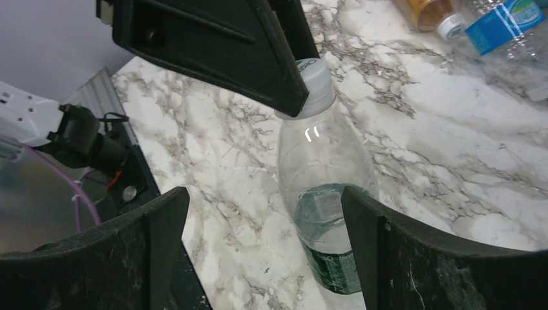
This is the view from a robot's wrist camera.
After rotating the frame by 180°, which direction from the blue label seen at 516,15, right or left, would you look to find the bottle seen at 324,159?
right
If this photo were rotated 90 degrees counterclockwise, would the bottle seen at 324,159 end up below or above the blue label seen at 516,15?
below
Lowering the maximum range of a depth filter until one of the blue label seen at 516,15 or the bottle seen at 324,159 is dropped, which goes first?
the blue label
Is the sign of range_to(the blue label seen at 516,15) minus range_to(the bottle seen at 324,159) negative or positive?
positive
